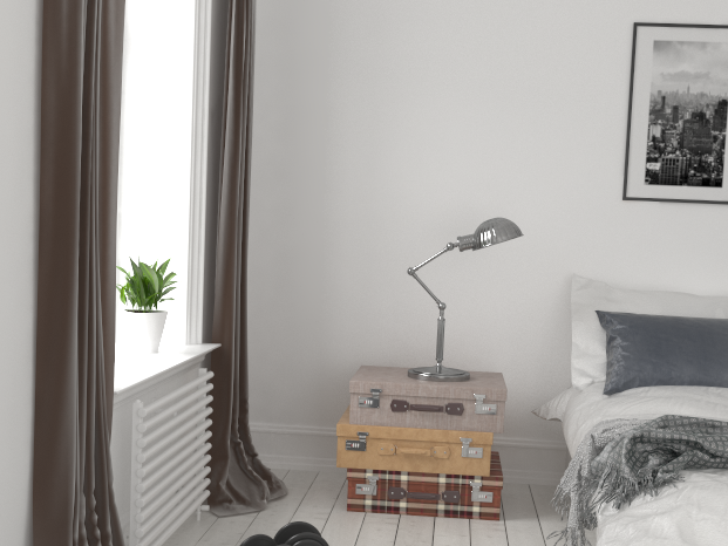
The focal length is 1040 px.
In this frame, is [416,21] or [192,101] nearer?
[192,101]

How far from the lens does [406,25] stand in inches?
193

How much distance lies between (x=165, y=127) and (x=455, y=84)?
1441 millimetres

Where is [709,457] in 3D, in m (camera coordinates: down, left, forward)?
(0.53, -1.00, 2.97)

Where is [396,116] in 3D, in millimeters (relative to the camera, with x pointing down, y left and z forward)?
(-734, -155, 4927)

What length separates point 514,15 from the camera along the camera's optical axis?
4.86 m

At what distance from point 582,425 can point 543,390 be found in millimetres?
941

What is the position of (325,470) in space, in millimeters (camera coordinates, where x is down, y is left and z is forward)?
(957, 187, 5000)

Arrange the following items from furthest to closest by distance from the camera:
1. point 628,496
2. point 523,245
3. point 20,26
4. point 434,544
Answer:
point 523,245, point 434,544, point 628,496, point 20,26

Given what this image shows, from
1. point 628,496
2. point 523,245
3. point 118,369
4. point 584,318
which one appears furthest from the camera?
point 523,245

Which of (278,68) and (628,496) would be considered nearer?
(628,496)

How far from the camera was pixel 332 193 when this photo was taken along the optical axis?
4.97 meters

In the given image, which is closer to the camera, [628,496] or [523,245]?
[628,496]

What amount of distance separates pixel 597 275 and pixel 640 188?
45cm

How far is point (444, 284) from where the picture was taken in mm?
4938

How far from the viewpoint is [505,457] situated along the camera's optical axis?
4931 mm

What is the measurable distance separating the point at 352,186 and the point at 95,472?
7.93 feet

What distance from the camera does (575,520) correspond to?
335cm

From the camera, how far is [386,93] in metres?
4.93

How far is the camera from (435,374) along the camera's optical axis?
14.3 feet

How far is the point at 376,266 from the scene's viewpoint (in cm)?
496

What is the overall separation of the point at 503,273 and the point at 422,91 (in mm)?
933

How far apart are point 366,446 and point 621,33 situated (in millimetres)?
2237
